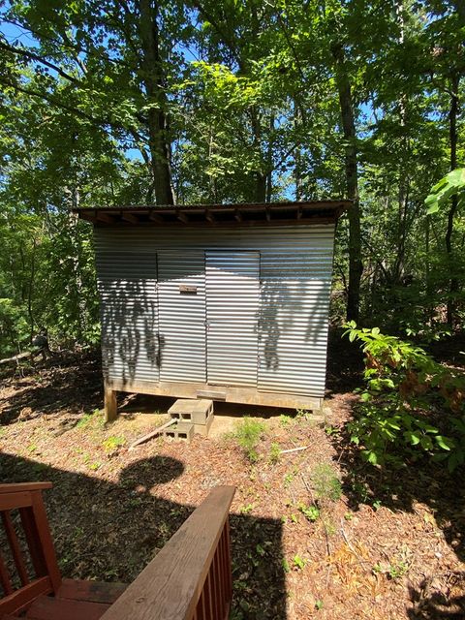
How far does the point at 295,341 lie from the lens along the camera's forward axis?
4789 millimetres

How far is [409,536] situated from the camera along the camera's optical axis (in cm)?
278

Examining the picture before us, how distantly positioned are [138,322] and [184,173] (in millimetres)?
7526

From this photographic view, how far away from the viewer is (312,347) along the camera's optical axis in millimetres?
4738

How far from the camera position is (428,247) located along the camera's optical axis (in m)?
10.9

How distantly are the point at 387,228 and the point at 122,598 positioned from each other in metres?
11.6

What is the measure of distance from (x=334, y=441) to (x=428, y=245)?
9.96 m

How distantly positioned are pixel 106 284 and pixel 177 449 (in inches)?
120

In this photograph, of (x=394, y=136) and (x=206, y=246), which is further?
(x=394, y=136)

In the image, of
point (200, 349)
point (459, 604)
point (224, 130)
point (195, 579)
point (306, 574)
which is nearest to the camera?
point (195, 579)

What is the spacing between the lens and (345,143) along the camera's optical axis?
21.8ft

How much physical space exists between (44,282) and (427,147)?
1142 cm

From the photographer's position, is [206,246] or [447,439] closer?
[447,439]

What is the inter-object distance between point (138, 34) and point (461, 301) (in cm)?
979

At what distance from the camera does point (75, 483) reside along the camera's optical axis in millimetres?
4309

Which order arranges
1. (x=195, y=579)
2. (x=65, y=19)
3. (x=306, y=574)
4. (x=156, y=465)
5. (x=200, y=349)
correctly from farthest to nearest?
(x=65, y=19) > (x=200, y=349) > (x=156, y=465) > (x=306, y=574) > (x=195, y=579)

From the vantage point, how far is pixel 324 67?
270 inches

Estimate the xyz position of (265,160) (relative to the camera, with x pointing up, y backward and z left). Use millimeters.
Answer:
(4074, -8258, -910)

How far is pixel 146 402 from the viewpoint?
21.3ft

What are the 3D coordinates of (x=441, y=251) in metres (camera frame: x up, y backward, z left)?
(1.41, -7.30, -5.02)

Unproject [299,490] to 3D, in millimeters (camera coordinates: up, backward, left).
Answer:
(-2085, -3502, -777)

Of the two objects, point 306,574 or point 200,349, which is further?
point 200,349

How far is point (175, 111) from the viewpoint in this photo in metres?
6.70
